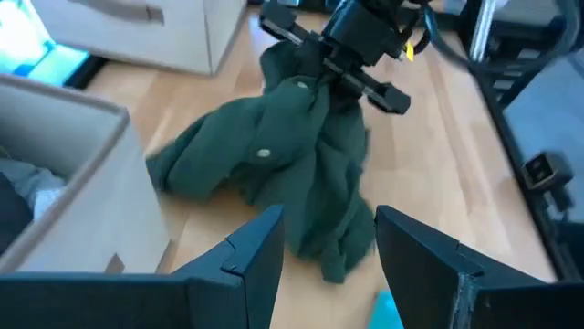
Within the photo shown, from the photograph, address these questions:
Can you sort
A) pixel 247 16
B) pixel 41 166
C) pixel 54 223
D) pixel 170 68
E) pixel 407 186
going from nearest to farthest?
pixel 54 223
pixel 41 166
pixel 407 186
pixel 170 68
pixel 247 16

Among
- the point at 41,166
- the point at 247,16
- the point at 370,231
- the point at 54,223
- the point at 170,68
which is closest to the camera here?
the point at 54,223

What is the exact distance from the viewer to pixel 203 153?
0.328m

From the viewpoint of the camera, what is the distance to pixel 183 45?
50.0 centimetres

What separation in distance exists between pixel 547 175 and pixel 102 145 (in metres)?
0.548

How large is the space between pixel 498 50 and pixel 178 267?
0.883 meters

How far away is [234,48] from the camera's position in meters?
0.618

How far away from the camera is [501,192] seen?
44.1cm

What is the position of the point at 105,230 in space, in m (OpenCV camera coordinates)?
(-0.133, 0.044, 0.207)

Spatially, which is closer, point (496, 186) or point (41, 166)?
point (41, 166)

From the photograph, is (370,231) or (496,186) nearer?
(370,231)

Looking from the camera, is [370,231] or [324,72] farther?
[370,231]

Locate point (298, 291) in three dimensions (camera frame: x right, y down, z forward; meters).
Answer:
(0.005, 0.139, 0.335)

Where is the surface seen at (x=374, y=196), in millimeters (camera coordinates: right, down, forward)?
(114, 40, 421)

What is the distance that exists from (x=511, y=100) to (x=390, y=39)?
478 millimetres

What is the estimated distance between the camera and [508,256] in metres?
0.378

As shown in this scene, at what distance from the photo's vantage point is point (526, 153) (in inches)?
19.53

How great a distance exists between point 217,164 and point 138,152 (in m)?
0.105

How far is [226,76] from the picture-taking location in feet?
1.842

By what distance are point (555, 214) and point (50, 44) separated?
2.917 feet

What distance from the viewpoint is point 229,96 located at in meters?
0.528

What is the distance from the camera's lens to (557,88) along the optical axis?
622 millimetres

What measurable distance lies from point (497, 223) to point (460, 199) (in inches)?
2.19
